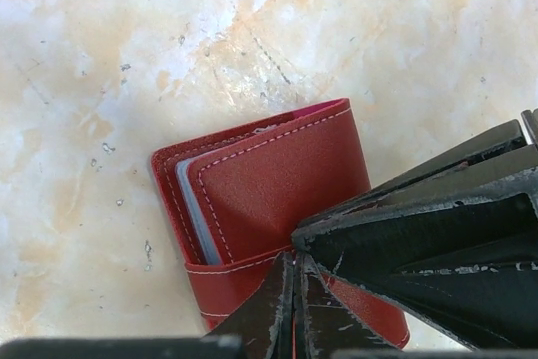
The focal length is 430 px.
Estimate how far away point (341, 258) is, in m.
0.145
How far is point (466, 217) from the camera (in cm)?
11.9
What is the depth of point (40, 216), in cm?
14.3
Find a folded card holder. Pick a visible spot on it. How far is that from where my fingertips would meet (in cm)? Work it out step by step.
Where the fingertips would meet: pixel (295, 265), depth ≈ 14.9 cm
Folded card holder: pixel (265, 183), depth ≈ 14.9 cm
Ahead = object depth - fingertip depth = 14.9 - 14.9 = 0.0 cm
Right of the fingertips ≈ -1.0 cm
Down from the fingertips ≈ -2.8 cm
Distance = sqrt(ahead^2 + right^2 + down^2) = sqrt(0.0^2 + (-1.0)^2 + (-2.8)^2) = 3.0 cm
